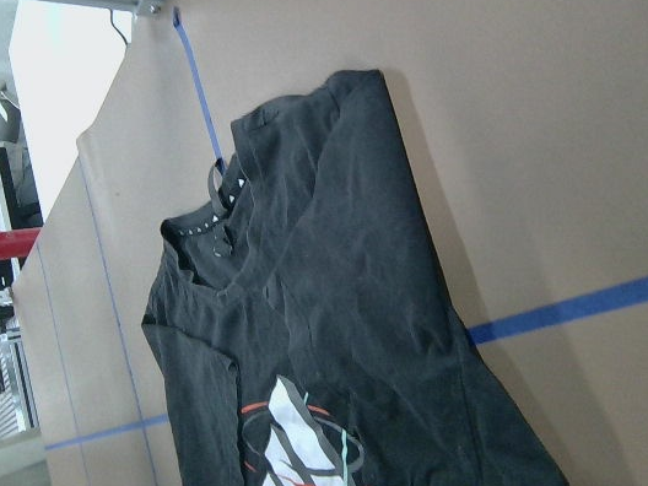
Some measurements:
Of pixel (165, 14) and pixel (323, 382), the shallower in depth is pixel (323, 382).
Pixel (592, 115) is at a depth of 24.0cm.
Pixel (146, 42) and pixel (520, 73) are 45.4cm apart.
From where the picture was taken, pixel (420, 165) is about 32.1cm away.
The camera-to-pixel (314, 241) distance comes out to 39.2cm.
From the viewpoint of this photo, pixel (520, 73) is 26.4cm away.
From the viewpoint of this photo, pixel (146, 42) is 59.9cm away.
